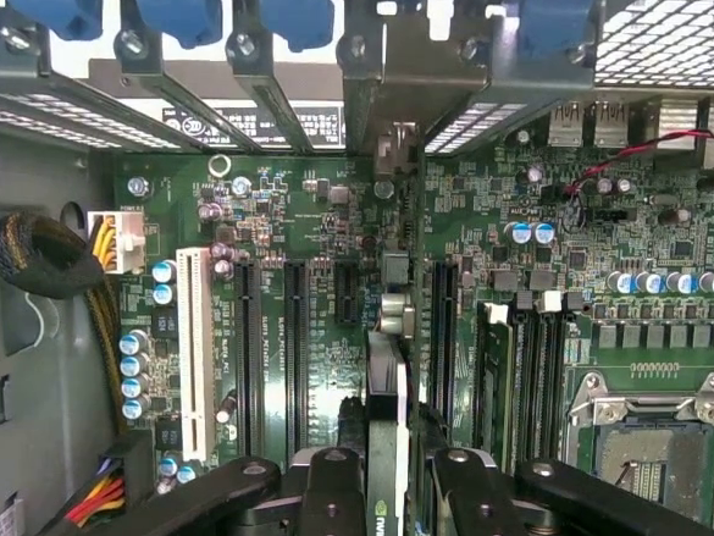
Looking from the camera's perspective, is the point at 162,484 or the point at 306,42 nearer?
the point at 306,42

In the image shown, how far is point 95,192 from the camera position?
19.2 cm

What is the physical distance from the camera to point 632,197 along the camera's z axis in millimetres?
200

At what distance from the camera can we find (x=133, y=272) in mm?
198

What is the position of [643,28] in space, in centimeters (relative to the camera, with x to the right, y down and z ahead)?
(6.7, -5.6, 11.1)

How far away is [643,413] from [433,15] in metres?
0.199

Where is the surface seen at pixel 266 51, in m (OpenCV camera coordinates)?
(-0.016, -0.039, 0.088)

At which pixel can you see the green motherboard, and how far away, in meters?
(319, 227), 0.200 meters

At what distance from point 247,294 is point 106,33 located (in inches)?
4.98

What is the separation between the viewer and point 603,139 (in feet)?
0.600

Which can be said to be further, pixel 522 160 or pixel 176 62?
pixel 522 160

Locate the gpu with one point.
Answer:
[387,398]

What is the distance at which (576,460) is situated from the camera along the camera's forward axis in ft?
0.690

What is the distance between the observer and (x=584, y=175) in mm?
190

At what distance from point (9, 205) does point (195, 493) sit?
11.4 centimetres

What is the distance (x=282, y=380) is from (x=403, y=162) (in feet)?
0.342

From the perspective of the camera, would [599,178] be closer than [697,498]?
Yes

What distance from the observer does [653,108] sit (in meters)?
0.171

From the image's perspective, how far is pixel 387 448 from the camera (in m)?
0.128
